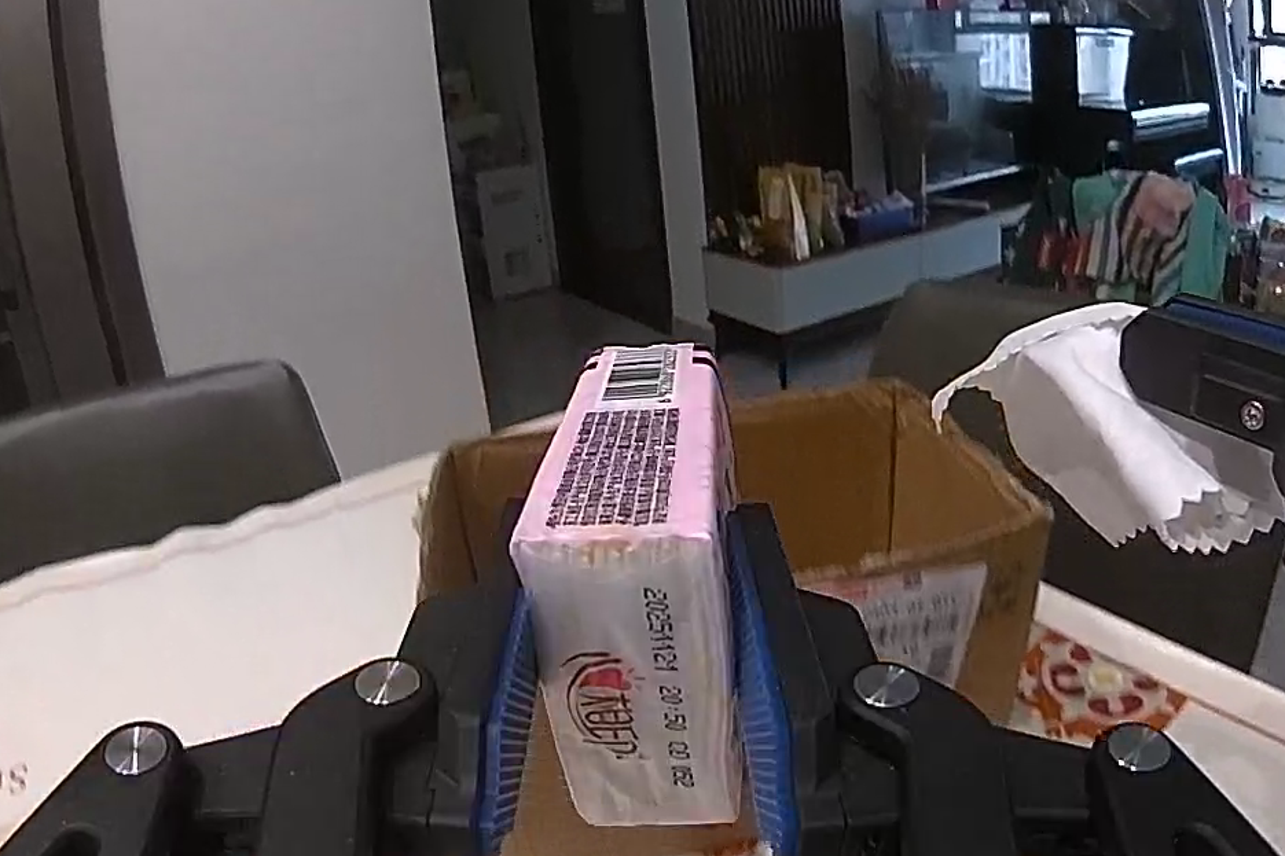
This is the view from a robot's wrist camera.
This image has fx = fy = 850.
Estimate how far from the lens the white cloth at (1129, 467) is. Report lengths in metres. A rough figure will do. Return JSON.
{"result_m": 0.13}

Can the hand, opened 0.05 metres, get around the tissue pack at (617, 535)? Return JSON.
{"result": true}

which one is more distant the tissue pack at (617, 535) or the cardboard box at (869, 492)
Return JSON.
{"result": "cardboard box"}

